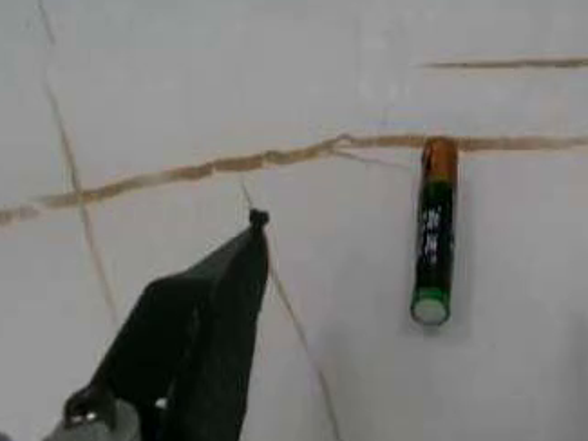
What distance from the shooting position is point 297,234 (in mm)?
154

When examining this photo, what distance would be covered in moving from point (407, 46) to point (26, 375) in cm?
12.8

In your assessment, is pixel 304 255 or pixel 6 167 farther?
pixel 6 167

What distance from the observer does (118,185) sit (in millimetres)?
175

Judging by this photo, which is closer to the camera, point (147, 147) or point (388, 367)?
point (388, 367)

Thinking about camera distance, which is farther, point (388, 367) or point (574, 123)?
point (574, 123)

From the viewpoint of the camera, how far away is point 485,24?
0.620ft

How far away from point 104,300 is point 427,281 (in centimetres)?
8.1

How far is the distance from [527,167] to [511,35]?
0.047m

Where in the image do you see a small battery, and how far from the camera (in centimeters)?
[436, 232], 13.6 centimeters

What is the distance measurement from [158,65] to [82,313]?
0.075m

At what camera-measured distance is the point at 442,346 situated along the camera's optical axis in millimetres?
129

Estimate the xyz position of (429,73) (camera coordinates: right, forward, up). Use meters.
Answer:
(0.043, 0.180, 0.035)

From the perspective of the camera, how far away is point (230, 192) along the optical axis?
16.7cm

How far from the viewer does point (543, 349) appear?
0.123 m

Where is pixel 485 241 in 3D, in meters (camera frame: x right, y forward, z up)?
(0.048, 0.142, -0.004)

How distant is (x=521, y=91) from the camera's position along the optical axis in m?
0.169

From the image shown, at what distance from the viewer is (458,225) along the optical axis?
0.481ft
